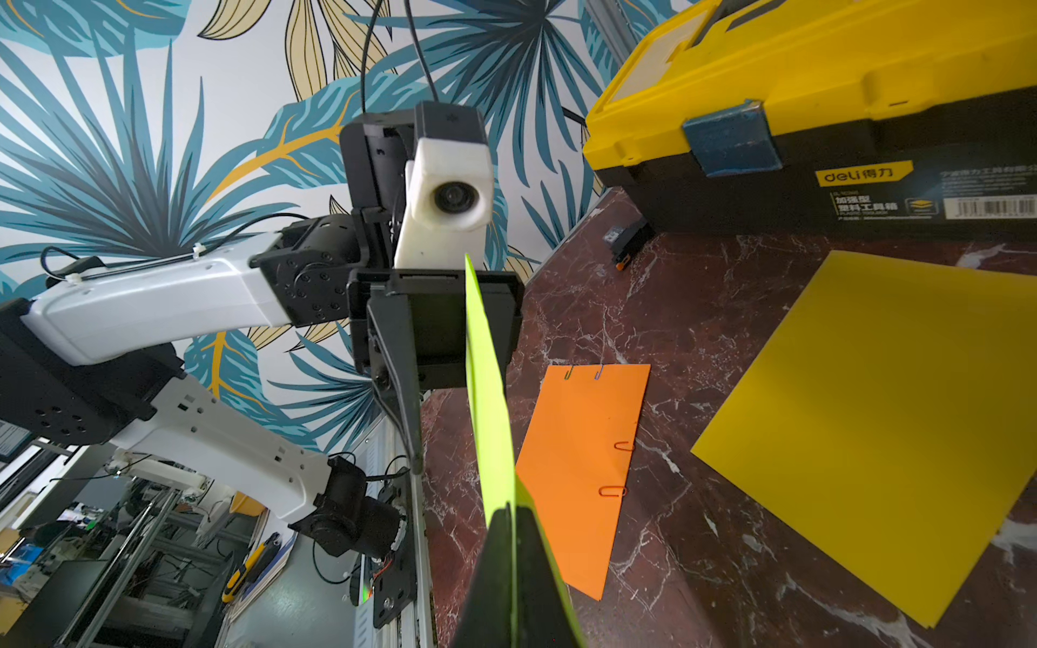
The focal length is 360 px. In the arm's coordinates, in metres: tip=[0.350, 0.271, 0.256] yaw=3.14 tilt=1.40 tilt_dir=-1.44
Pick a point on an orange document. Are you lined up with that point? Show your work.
Orange document: pixel (578, 446)
Spot straight below the gripper: below the image
Offset right in the image ~ -0.101 m
Offset up in the image ~ 0.188 m
Image right, in the arm's axes = (cos(yaw), sin(yaw)) = (cos(3.14), sin(3.14)) = (-1.000, 0.002)
Image up, in the arm's axes = (-sin(yaw), cos(yaw)) = (-0.002, -1.000)
Move = offset right * image right + offset up * image up = -0.101 * (-1.000, 0.002) + 0.188 * (-0.002, -1.000) = (0.101, -0.188) m
Target = tip + move = (0.350, 0.271) + (0.101, -0.188) = (0.451, 0.083) m
Distance to move = sqrt(0.101**2 + (-0.188)**2) = 0.213 m
Lined up (within 0.02 m)? 0.213 >= 0.02, so no
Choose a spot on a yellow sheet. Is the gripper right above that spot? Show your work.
Yellow sheet: pixel (873, 428)
Spot straight below the gripper: below the image
Offset right in the image ~ 0.122 m
Offset up in the image ~ 0.106 m
Image right, in the arm's axes = (cos(yaw), sin(yaw)) = (cos(3.14), sin(3.14)) = (-1.000, 0.002)
Image up, in the arm's axes = (-sin(yaw), cos(yaw)) = (-0.002, -1.000)
Move = offset right * image right + offset up * image up = 0.122 * (-1.000, 0.002) + 0.106 * (-0.002, -1.000) = (-0.122, -0.106) m
Target = tip + move = (0.350, 0.271) + (-0.122, -0.106) = (0.228, 0.165) m
Distance to move = sqrt((-0.122)**2 + (-0.106)**2) = 0.162 m
Lined up (within 0.02 m)? 0.162 >= 0.02, so no
